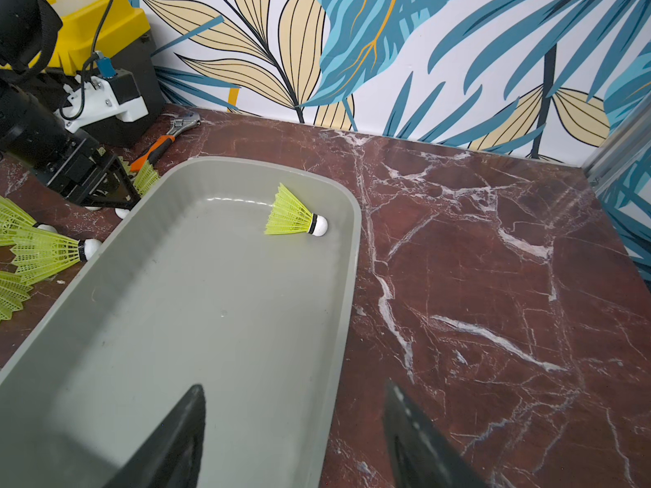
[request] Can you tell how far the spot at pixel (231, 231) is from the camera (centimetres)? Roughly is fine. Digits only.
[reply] 36
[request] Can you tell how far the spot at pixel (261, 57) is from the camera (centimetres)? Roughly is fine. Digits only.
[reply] 50
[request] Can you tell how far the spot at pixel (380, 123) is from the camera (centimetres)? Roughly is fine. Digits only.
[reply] 56
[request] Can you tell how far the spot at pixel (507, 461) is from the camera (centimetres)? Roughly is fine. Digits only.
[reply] 26
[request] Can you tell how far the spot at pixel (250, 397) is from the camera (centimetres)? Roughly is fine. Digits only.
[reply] 26
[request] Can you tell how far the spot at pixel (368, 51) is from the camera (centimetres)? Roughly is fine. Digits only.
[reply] 47
